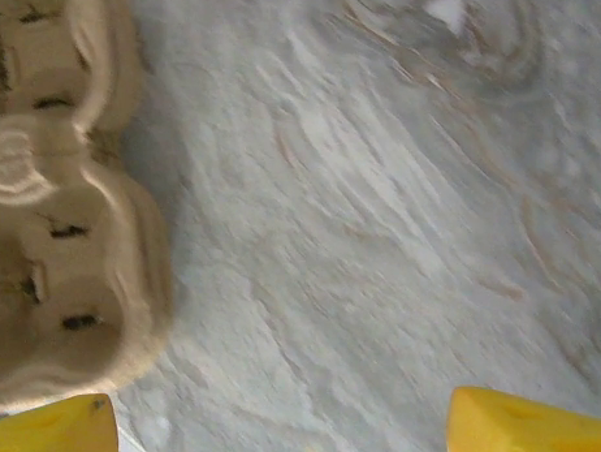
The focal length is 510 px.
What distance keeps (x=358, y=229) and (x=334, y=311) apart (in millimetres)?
46

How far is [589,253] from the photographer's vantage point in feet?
0.88

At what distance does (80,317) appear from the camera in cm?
24.9

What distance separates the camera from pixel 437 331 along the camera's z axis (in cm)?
27.2

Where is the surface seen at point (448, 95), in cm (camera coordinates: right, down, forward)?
(7.8, -6.9, 27.1)

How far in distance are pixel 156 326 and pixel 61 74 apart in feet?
0.46

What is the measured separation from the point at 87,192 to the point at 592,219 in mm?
250

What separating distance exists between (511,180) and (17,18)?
0.27 m

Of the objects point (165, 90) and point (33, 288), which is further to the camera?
point (165, 90)

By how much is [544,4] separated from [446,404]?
0.706 feet

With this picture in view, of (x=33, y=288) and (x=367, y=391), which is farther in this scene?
(x=367, y=391)

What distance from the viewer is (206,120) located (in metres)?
0.28

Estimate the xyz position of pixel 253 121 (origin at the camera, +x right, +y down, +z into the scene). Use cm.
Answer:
(-2.6, -5.7, 27.8)

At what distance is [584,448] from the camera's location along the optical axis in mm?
74

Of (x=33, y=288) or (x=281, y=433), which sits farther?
(x=281, y=433)

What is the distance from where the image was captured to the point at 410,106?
27.2cm

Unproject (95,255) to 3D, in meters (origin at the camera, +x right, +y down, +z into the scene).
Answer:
(-0.103, 0.015, 0.251)

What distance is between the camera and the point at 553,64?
268 millimetres

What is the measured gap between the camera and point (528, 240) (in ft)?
0.88

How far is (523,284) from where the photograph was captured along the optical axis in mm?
269

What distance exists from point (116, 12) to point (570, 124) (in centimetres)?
22.9
